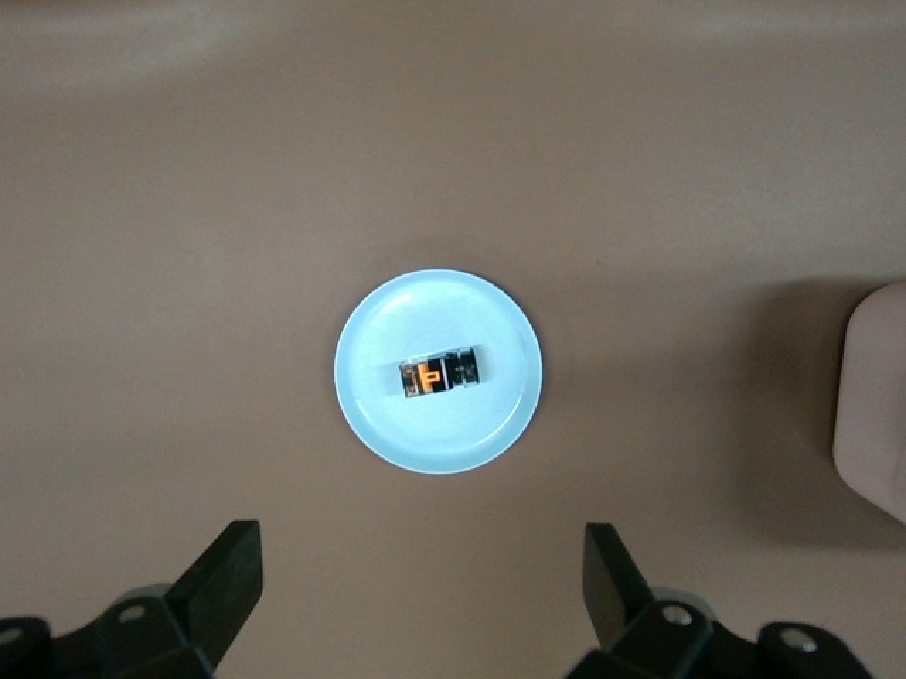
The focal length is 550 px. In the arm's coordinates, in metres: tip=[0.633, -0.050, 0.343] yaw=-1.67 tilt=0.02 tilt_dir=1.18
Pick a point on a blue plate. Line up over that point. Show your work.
Blue plate: at (429, 311)
Spot straight below the gripper: (451, 387)
Offset right in the picture ~ -0.019 m
Offset up in the picture ~ 0.064 m
Picture right, in the arm's axes = (cos(yaw), sin(yaw)) = (cos(-1.67), sin(-1.67)) = (-0.099, -0.995)
Picture up, in the arm's axes = (-sin(yaw), cos(yaw)) = (0.995, -0.099)
Move = offset right * picture right + offset up * picture up = -0.019 * (-0.099, -0.995) + 0.064 * (0.995, -0.099) = (0.066, 0.013) m
New position = tip + move = (0.633, -0.050) + (0.066, 0.013) = (0.699, -0.037) m
Length of the move = sqrt(0.066**2 + 0.013**2) = 0.067 m
Lined up before moving (within 0.02 m)? 0.067 >= 0.02, so no
